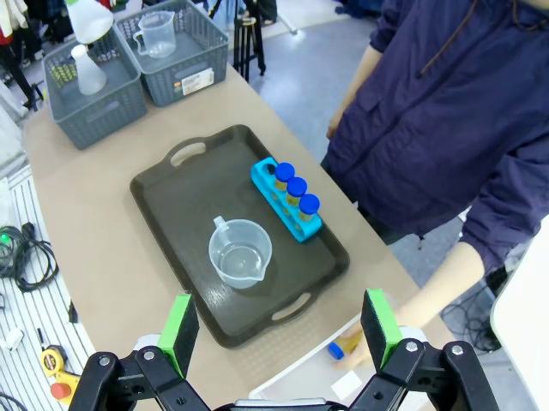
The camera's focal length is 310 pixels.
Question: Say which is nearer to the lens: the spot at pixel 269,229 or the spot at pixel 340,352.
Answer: The spot at pixel 340,352.

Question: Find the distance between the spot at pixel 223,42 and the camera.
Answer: 66.8 centimetres.

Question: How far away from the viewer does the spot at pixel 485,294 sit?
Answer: 149.4 centimetres.

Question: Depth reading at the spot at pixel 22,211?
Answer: 69.5 centimetres.

